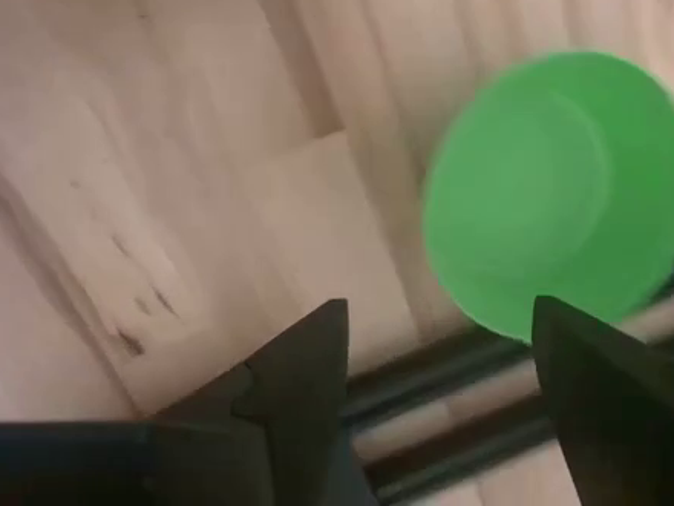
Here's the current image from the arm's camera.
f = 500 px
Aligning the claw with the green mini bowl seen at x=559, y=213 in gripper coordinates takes 71 millimetres right and 23 millimetres down.
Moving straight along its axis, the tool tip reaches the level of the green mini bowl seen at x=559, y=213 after 141 millimetres.
